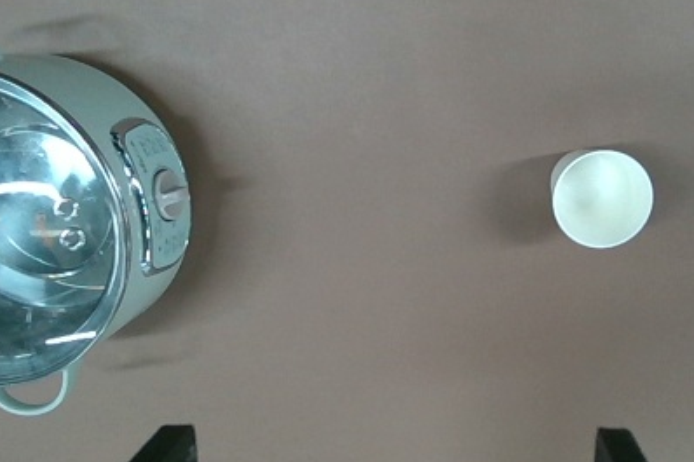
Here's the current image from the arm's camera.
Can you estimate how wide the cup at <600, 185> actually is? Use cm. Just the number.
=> 7.7
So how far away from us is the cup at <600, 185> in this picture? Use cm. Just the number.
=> 52.8
